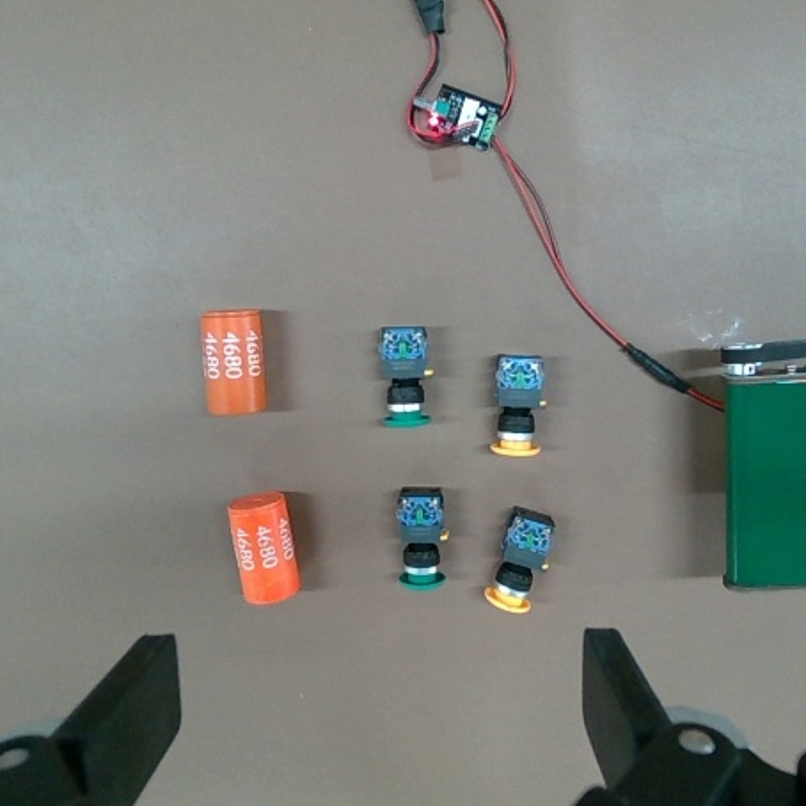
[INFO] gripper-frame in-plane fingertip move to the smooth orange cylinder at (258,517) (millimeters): left 124 / down 72
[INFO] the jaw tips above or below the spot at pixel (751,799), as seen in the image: above
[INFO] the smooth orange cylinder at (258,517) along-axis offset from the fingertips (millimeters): 370
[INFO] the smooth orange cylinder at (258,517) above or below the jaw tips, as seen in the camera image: above
